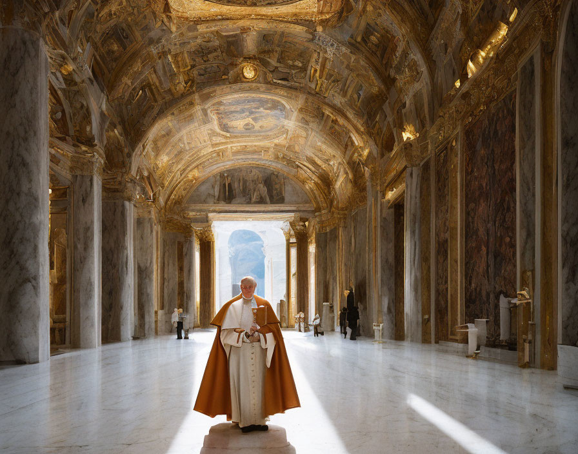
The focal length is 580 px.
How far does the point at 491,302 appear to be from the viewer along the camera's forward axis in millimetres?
11023

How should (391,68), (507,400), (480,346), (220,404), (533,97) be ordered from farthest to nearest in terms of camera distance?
(391,68)
(480,346)
(533,97)
(507,400)
(220,404)

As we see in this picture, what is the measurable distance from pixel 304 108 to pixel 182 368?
13.8 metres

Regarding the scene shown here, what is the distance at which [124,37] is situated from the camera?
15.8 metres

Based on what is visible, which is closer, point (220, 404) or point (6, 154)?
point (220, 404)

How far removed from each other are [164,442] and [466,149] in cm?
993

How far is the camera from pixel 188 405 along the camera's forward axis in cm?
630

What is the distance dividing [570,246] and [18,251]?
8813mm

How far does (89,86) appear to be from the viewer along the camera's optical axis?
15078 mm

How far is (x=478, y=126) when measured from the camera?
1181 cm

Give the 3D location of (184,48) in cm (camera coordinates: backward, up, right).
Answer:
(-1736, 540, -314)

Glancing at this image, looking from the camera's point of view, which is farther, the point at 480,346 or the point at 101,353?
the point at 101,353

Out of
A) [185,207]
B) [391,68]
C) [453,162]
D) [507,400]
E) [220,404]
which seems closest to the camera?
[220,404]

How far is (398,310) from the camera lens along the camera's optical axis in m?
19.1

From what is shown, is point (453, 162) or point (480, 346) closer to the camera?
point (480, 346)

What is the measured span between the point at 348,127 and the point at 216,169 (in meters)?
9.34

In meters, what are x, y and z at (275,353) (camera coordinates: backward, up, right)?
(-5.09, -1.12, -0.12)

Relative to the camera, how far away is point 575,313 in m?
7.11

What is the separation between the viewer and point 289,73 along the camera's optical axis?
19.6 m

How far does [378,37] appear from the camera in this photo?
1591 cm

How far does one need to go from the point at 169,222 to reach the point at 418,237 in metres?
15.2

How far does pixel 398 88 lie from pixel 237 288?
35769mm

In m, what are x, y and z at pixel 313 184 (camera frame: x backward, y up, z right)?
(-27.91, 2.08, 1.17)
